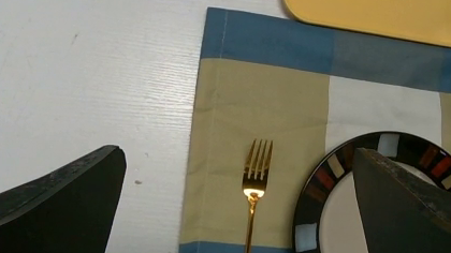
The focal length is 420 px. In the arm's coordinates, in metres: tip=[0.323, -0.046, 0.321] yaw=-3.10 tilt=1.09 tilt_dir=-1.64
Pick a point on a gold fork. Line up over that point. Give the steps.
Gold fork: at (256, 173)
Going straight down, the gripper lands at: (189, 180)
Gap right in the image ≈ 0.070 m
Gap up in the image ≈ 0.008 m
Image right, in the arm's axes = (cos(yaw), sin(yaw)) = (cos(-3.10), sin(-3.10)) = (-0.999, -0.042)
Image up, in the arm's axes = (-sin(yaw), cos(yaw)) = (0.042, -0.999)
Move = gap right × image right + gap up × image up = 0.070 × (-0.999, -0.042) + 0.008 × (0.042, -0.999) = (-0.070, -0.011) m
New position = tip + move = (0.323, -0.046) + (-0.070, -0.011) = (0.253, -0.057) m
Distance to move = √((-0.070)² + (-0.011)²) = 0.071 m
Already lined up (within 0.02 m)? 0.071 ≥ 0.02, so no
